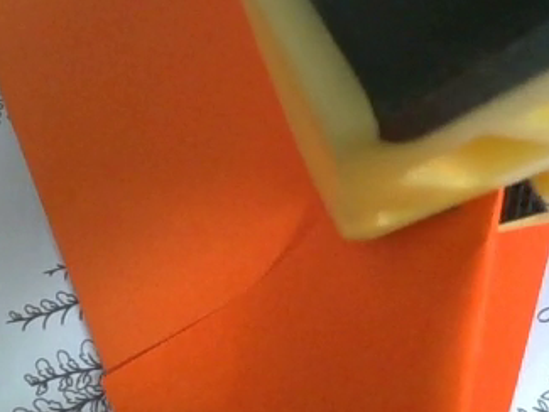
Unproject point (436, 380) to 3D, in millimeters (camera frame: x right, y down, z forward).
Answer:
(21, 23, 83)

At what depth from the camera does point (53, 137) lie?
0.433ft

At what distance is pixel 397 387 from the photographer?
87 millimetres

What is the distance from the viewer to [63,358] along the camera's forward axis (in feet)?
0.389

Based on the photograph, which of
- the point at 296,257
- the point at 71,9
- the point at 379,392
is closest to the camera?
the point at 379,392

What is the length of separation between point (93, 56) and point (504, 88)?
0.112m

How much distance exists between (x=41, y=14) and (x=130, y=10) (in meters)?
0.019

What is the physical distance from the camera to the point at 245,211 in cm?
12.2

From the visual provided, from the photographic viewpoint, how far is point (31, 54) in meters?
0.138

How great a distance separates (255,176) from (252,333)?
2.9cm

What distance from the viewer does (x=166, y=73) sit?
132 millimetres

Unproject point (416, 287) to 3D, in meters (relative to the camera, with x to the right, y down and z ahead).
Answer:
(0.019, 0.011, 0.088)

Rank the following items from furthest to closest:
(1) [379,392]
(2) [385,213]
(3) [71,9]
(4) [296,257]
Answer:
(3) [71,9]
(4) [296,257]
(1) [379,392]
(2) [385,213]

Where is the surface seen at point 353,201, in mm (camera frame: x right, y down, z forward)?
(7, 0, 57)

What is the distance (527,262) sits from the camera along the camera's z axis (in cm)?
12.5

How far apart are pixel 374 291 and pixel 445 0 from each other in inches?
2.49

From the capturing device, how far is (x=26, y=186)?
0.130 m

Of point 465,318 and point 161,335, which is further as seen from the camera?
point 161,335

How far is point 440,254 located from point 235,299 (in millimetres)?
46

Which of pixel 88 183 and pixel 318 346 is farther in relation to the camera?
pixel 88 183

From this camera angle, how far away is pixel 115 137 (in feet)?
0.427

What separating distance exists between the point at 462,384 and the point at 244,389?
4.3cm

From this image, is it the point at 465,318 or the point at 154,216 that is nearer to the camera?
the point at 465,318
